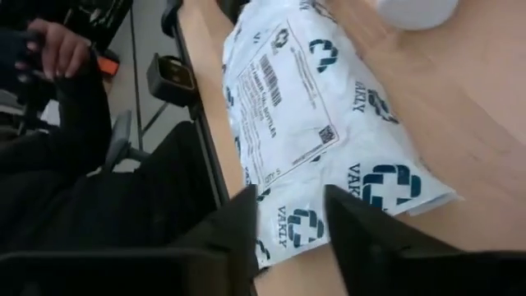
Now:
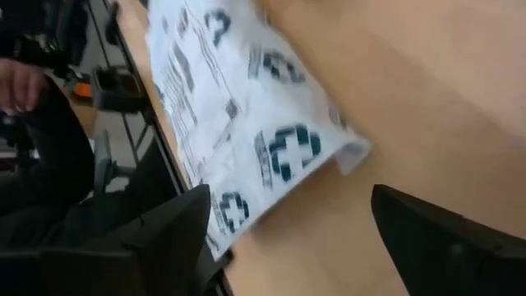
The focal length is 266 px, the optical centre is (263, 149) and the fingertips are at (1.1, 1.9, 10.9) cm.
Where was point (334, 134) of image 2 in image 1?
[435, 182]
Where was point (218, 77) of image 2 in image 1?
[315, 101]
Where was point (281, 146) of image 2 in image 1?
[377, 181]
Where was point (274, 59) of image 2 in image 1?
[376, 98]
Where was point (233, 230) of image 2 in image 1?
[297, 245]
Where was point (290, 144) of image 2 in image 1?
[388, 181]
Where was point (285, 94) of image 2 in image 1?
[389, 134]
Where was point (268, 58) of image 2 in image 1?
[371, 96]
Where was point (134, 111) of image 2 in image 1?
[182, 104]
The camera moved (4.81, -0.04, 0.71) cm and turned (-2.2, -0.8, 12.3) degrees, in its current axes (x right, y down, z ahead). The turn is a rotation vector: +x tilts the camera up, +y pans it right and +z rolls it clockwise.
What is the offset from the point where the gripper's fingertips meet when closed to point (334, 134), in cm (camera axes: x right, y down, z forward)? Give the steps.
Same point in image 1: (435, 182)
Lens distortion: small
With the camera's turn undone = (435, 182) rotated by (2.2, 0.8, -12.3) degrees = (442, 134)
Shift in x = 442 - 334 = 108 px
Pixels from centre = 442 - 263 = 179 px
Depth = (focal length * move right - pixels from centre * move ahead) / shift = (266 * 4.81 - 179 * 0.71) / 108 = (1279.46 - 127.09) / 108 = 1152.37 / 108 = 10.7 cm
Right of the camera = (x - centre x) * depth / focal length = (334 - 263) * 10.7 / 266 = 2.9 cm
Down from the camera = (y - centre y) * depth / focal length = (134 - 149) * 10.7 / 266 = -0.6 cm
Offset = (right, down, depth) - fingertips = (2.9, -0.6, 10.7) - (1.1, 1.9, 10.9) = (1.8, -2.5, -0.2) cm
Would the fingertips close on that exact spot? no
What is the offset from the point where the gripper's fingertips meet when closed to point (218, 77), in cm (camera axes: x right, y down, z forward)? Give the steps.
Same point in image 1: (315, 101)
Lens distortion: small
With the camera's turn undone = (315, 101) rotated by (2.2, 0.8, -12.3) degrees = (307, 80)
Shift in x = 307 - 218 = 89 px
Pixels from centre = 307 - 263 = 44 px
Depth = (focal length * move right - pixels from centre * move ahead) / shift = (266 * 4.81 - 44 * 0.71) / 89 = (1279.46 - 31.24) / 89 = 1248.22 / 89 = 14.0 cm
Right of the camera = (x - centre x) * depth / focal length = (218 - 263) * 14.0 / 266 = -2.4 cm
Down from the camera = (y - centre y) * depth / focal length = (77 - 149) * 14.0 / 266 = -3.8 cm
Offset = (right, down, depth) - fingertips = (-2.4, -3.8, 14.0) - (1.1, 1.9, 10.9) = (-3.5, -5.7, 3.1) cm
Would the fingertips close on that exact spot? no
